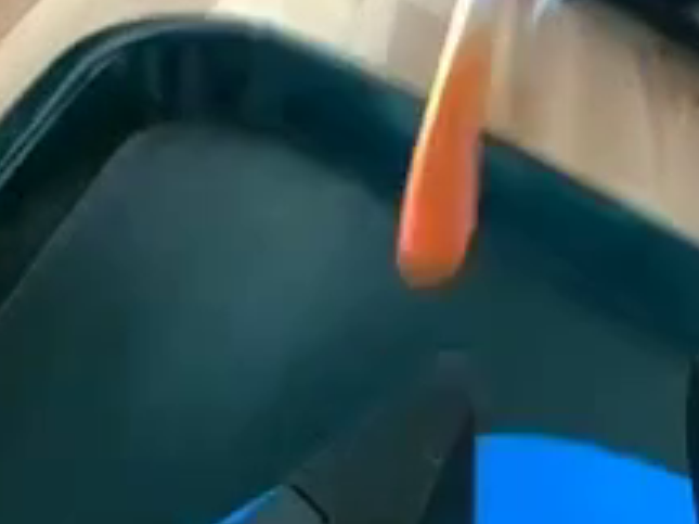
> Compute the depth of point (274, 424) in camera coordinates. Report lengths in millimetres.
about 250 millimetres
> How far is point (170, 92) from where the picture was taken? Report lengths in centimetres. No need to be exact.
about 31 centimetres
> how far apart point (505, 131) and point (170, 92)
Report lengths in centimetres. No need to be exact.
about 13 centimetres
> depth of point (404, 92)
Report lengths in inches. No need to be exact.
about 13 inches
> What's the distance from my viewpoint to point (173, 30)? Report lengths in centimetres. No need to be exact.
about 30 centimetres
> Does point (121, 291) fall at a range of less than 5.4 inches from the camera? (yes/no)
no
